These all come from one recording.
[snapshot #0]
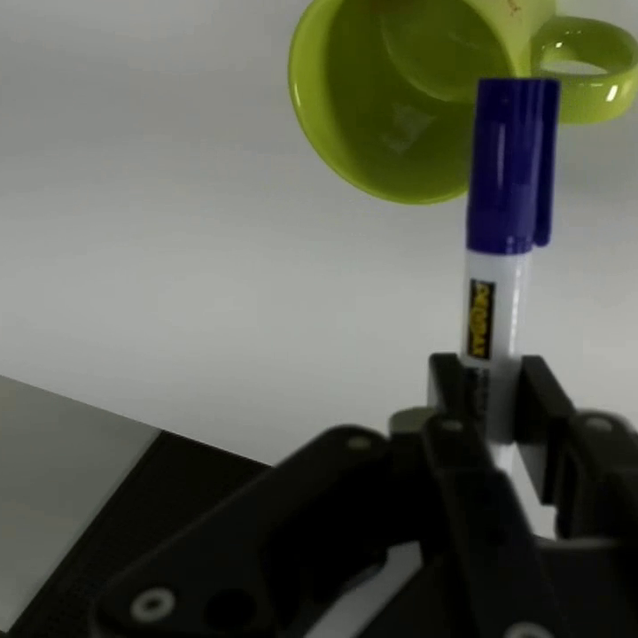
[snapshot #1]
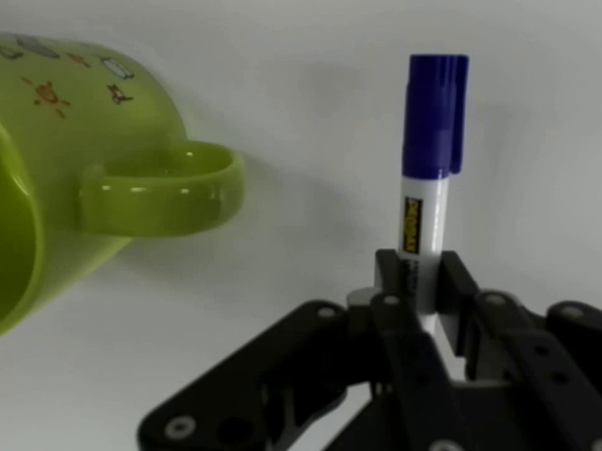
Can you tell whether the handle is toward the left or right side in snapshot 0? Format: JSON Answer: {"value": "right"}
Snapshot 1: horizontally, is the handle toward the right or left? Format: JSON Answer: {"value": "left"}
